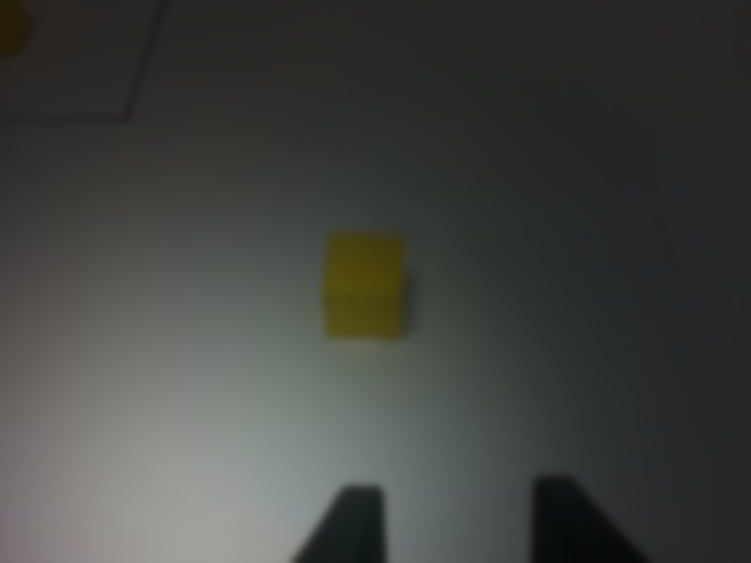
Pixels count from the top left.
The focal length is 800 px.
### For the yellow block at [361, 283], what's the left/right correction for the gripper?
1.0 inches left

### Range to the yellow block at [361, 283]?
15.5 inches

